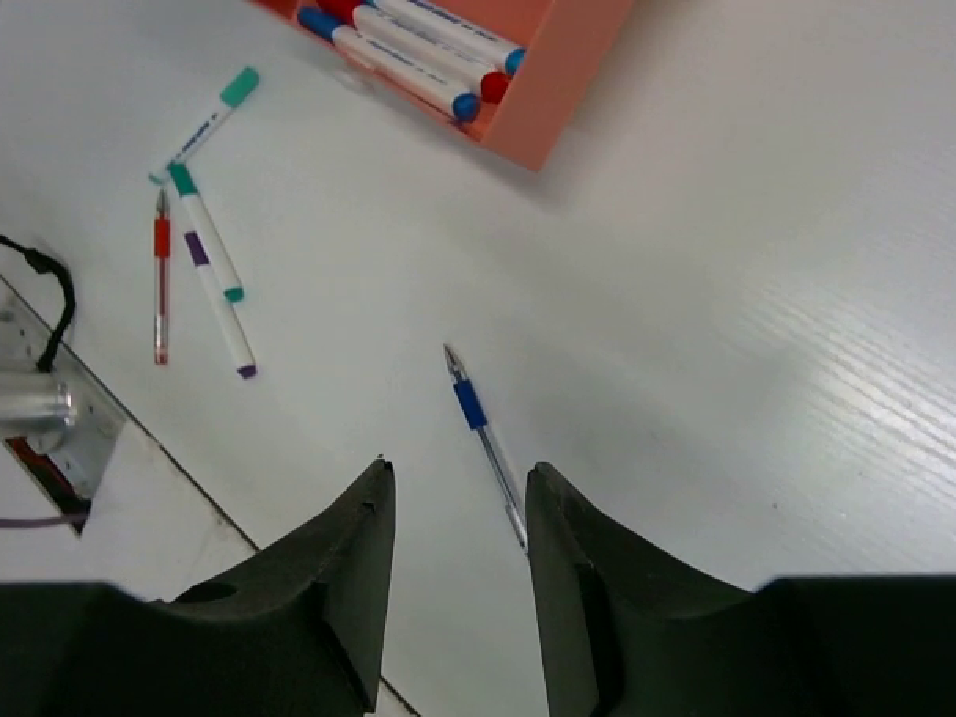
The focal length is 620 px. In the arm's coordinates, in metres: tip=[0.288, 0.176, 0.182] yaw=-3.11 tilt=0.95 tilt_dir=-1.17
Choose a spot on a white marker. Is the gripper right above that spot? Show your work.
White marker: at (500, 51)
Spot straight below the gripper: (634, 428)
Error right in the image ≈ -0.039 m
Error up in the image ≈ 0.168 m
Image right, in the arm's axes = (cos(yaw), sin(yaw)) = (cos(-3.11), sin(-3.11)) = (-1.000, -0.032)
Image up, in the arm's axes = (-sin(yaw), cos(yaw)) = (0.032, -1.000)
Move = error right × image right + error up × image up = -0.039 × (-1.000, -0.032) + 0.168 × (0.032, -1.000) = (0.044, -0.167) m
Goal = tip + move = (0.288, 0.176) + (0.044, -0.167) = (0.332, 0.009) m
Length of the move = √(0.044² + (-0.167)²) = 0.173 m
Lined up (within 0.02 m)? 0.173 ≥ 0.02, so no
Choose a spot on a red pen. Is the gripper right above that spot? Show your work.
Red pen: at (162, 227)
Spot straight below the gripper: (634, 428)
Error right in the image ≈ -0.361 m
Error up in the image ≈ 0.147 m
Image right, in the arm's axes = (cos(yaw), sin(yaw)) = (cos(-3.11), sin(-3.11)) = (-1.000, -0.032)
Image up, in the arm's axes = (-sin(yaw), cos(yaw)) = (0.032, -1.000)
Move = error right × image right + error up × image up = -0.361 × (-1.000, -0.032) + 0.147 × (0.032, -1.000) = (0.366, -0.135) m
Goal = tip + move = (0.288, 0.176) + (0.366, -0.135) = (0.654, 0.041) m
Length of the move = √(0.366² + (-0.135)²) = 0.390 m
Lined up (within 0.02 m)? 0.390 ≥ 0.02, so no
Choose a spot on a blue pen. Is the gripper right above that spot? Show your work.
Blue pen: at (469, 401)
Spot straight below the gripper: (634, 428)
Error right in the image ≈ -0.094 m
Error up in the image ≈ 0.013 m
Image right, in the arm's axes = (cos(yaw), sin(yaw)) = (cos(-3.11), sin(-3.11)) = (-1.000, -0.032)
Image up, in the arm's axes = (-sin(yaw), cos(yaw)) = (0.032, -1.000)
Move = error right × image right + error up × image up = -0.094 × (-1.000, -0.032) + 0.013 × (0.032, -1.000) = (0.094, -0.010) m
Goal = tip + move = (0.288, 0.176) + (0.094, -0.010) = (0.382, 0.166) m
Length of the move = √(0.094² + (-0.010)²) = 0.095 m
Lined up (within 0.02 m)? 0.095 ≥ 0.02, so no
